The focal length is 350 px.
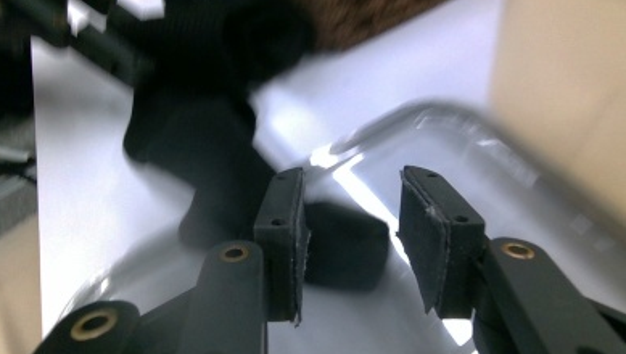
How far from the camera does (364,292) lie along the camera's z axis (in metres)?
0.127

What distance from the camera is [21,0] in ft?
0.526

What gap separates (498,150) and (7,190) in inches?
57.84

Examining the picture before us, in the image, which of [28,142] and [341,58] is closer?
[341,58]

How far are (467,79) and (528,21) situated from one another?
6.3cm

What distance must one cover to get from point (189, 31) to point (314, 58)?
2.80 inches

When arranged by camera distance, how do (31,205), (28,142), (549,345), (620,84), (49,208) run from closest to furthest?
(549,345) < (620,84) < (49,208) < (31,205) < (28,142)

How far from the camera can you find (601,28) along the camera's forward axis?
0.090 metres

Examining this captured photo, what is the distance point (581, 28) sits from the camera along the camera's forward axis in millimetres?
95

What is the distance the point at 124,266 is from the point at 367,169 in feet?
0.369

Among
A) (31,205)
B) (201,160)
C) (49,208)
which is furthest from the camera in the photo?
(31,205)

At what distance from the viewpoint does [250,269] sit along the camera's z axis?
0.210ft

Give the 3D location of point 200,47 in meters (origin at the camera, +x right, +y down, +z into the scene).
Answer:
(-0.058, -0.067, 0.180)

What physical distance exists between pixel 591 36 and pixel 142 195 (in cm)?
18.7

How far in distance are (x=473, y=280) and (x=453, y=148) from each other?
0.308ft

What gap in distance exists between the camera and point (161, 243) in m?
0.153

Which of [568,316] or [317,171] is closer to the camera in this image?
[568,316]

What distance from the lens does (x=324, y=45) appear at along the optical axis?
0.663 feet

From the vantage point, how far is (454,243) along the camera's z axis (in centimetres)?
7.0

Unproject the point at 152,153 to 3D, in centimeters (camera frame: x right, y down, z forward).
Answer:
(-7.1, -1.0, 15.6)

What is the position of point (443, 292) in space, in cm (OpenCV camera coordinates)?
(2.7, 2.4, 7.2)

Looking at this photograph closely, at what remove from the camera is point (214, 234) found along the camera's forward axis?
0.410 feet
